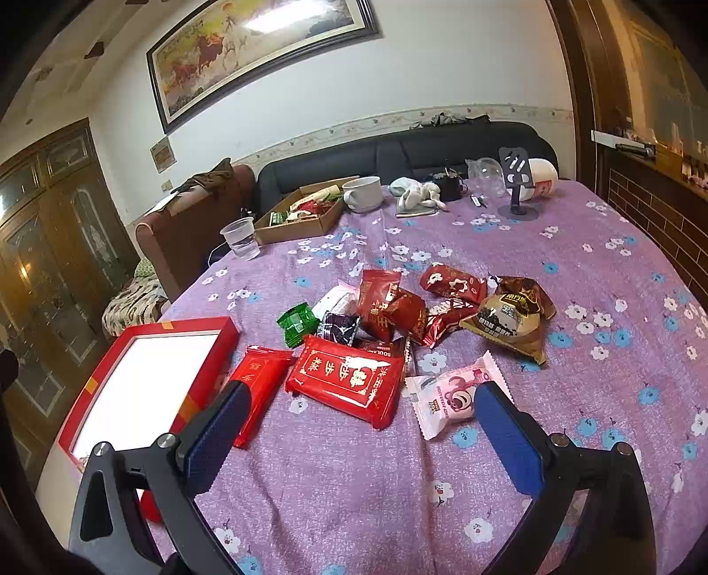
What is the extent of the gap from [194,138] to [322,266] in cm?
223.8

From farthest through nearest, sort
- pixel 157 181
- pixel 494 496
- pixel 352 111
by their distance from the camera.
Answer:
pixel 157 181 → pixel 352 111 → pixel 494 496

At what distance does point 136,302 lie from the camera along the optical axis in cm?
160.4

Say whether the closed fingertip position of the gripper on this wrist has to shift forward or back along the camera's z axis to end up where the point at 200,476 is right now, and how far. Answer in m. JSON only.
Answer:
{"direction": "back", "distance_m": 0.070}

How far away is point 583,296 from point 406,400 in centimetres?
23.9

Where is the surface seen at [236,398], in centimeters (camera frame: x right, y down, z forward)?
(-4.8, 3.7, 9.4)

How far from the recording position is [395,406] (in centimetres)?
20.0

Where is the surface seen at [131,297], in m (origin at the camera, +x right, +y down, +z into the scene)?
(-1.993, -0.057, 1.736)

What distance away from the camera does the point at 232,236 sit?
0.492 meters

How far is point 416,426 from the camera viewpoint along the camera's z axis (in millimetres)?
185

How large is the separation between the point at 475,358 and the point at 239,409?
0.645 feet

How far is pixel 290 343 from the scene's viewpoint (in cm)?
28.7

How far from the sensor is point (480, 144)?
3.955 feet

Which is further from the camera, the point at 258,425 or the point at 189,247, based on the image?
the point at 189,247

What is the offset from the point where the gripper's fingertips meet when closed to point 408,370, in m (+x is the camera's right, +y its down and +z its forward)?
(0.040, 0.020, 0.097)

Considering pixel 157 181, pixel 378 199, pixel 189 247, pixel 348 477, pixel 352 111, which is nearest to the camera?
pixel 348 477

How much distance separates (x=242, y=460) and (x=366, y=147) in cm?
159.4

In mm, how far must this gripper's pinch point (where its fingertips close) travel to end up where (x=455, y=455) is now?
100

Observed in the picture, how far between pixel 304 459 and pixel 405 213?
461 mm

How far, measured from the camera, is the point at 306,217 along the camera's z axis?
1.932 ft

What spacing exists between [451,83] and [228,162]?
58.14 inches

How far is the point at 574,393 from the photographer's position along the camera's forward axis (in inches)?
6.40

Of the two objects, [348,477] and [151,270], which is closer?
[348,477]

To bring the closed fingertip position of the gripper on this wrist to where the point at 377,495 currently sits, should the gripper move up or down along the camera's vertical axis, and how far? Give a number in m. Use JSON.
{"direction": "down", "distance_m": 0.092}

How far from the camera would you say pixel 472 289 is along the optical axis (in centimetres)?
27.7

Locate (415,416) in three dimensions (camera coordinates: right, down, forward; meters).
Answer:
(0.041, 0.084, 0.189)
